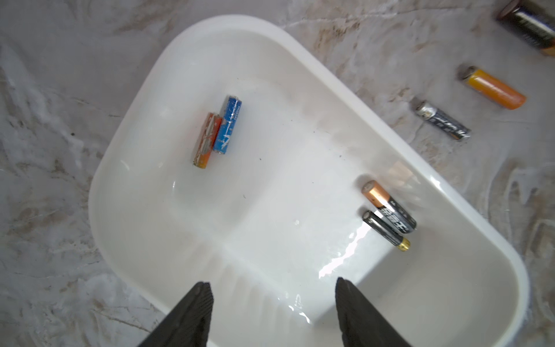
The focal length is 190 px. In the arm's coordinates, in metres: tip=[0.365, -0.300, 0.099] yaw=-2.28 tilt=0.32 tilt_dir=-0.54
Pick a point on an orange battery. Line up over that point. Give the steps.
Orange battery: at (212, 123)
Going straight down, the gripper lands at: (279, 225)
Gap right in the image: about -0.053 m
Gap up in the image: about 0.082 m
Image right, in the arm's axes = (cos(yaw), sin(yaw)) = (cos(-2.28), sin(-2.28)) = (-0.651, -0.759)
Image up, in the arm's axes = (-sin(yaw), cos(yaw)) = (0.759, -0.651)
Move = gap right * image right + gap up * image up = -0.053 * (-0.651, -0.759) + 0.082 * (0.759, -0.651) = (0.097, -0.013) m
Goal = tip + move = (0.365, -0.300) + (0.097, -0.013) = (0.462, -0.313) m
Distance to move = sqrt(0.097^2 + (-0.013)^2) = 0.098 m
Lined up before moving (within 0.02 m)? 0.098 >= 0.02, so no
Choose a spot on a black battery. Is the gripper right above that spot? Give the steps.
Black battery: at (425, 110)
Going straight down, the gripper lands at: (279, 225)
Gap right in the image: about 0.108 m
Gap up in the image: about 0.090 m
Image right, in the arm's axes = (cos(yaw), sin(yaw)) = (cos(-2.28), sin(-2.28)) = (-0.651, -0.759)
Image up, in the arm's axes = (-sin(yaw), cos(yaw)) = (0.759, -0.651)
Move = gap right * image right + gap up * image up = 0.108 * (-0.651, -0.759) + 0.090 * (0.759, -0.651) = (-0.002, -0.141) m
Goal = tip + move = (0.365, -0.300) + (-0.002, -0.141) = (0.363, -0.441) m
Distance to move = sqrt((-0.002)^2 + (-0.141)^2) = 0.141 m
Lined up (within 0.02 m)? 0.141 >= 0.02, so no
